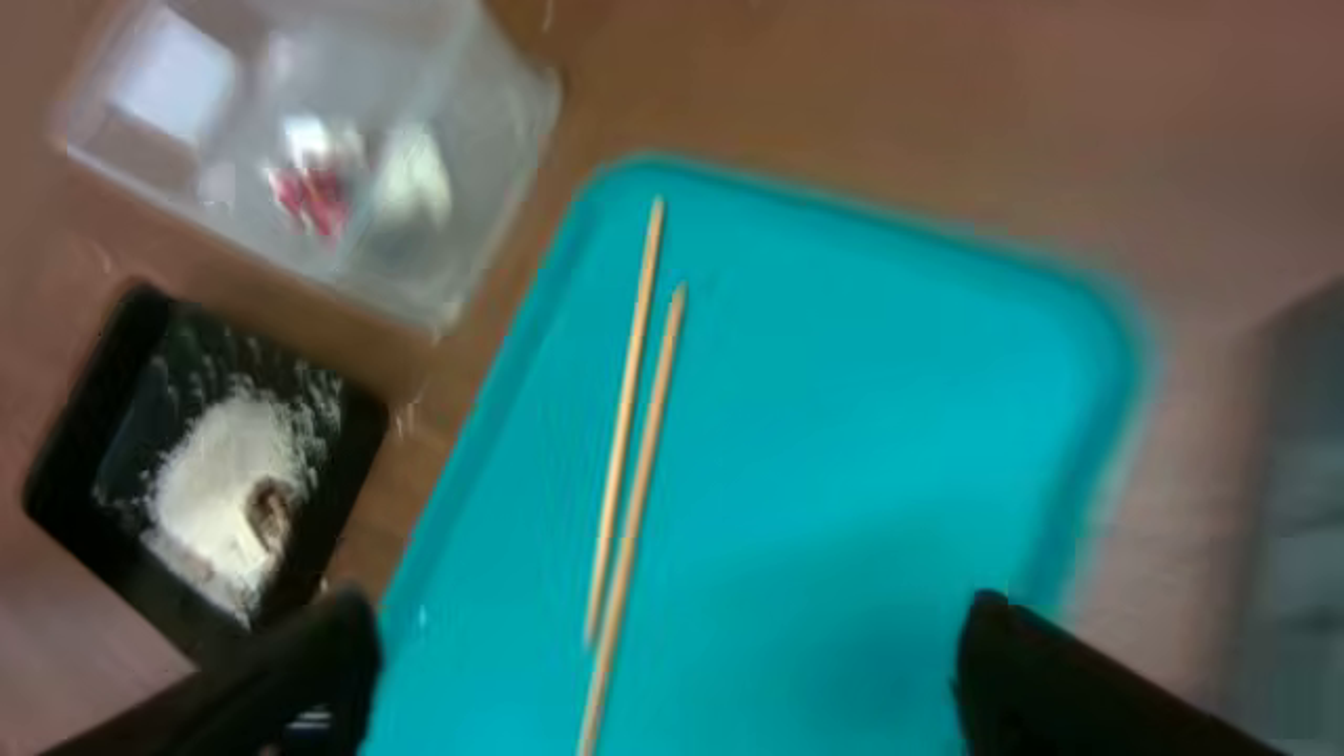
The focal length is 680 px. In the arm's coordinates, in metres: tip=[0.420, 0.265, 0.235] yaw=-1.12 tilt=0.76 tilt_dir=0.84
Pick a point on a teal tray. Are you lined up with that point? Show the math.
Teal tray: pixel (908, 376)
Where the gripper would land if lowered vertically: (845, 579)
Offset right in the image ≈ 0.034 m
Offset up in the image ≈ 0.091 m
Image right, in the arm's axes = (cos(yaw), sin(yaw)) = (cos(-1.12), sin(-1.12)) = (0.436, -0.900)
Image up, in the arm's axes = (-sin(yaw), cos(yaw)) = (0.900, 0.436)
Move = offset right × image right + offset up × image up = 0.034 × (0.436, -0.900) + 0.091 × (0.900, 0.436) = (0.097, 0.009) m
New position = tip + move = (0.420, 0.265) + (0.097, 0.009) = (0.517, 0.274) m
Distance to move = √(0.097² + 0.009²) = 0.097 m
Lined up (within 0.02 m)? 0.097 ≥ 0.02, so no
